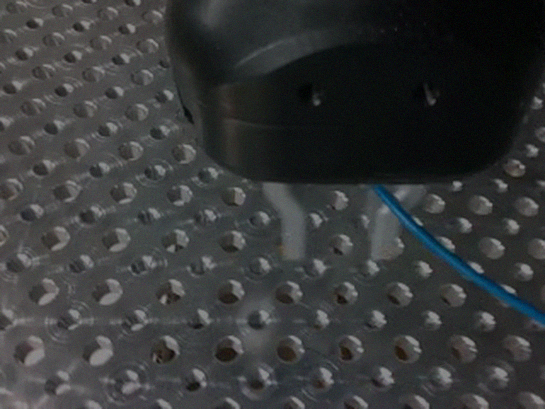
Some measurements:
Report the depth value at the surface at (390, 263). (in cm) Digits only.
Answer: 19.0
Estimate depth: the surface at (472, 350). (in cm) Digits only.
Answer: 17.4
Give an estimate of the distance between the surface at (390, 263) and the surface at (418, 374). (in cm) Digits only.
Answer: 4.1
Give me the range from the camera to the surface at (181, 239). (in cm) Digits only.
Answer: 18.9
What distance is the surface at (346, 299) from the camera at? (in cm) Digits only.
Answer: 18.1
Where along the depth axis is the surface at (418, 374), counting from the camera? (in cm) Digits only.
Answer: 16.9
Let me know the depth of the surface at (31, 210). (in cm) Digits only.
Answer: 19.1
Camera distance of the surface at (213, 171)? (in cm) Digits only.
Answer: 20.6
